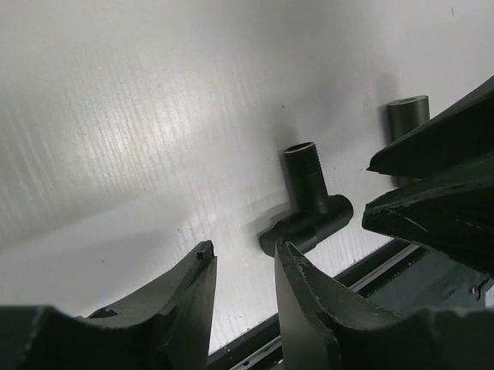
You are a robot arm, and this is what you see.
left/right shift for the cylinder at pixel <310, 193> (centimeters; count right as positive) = 4
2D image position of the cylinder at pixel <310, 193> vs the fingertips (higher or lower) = higher
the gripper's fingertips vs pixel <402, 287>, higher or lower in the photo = higher
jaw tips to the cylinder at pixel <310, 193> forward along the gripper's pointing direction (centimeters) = 6
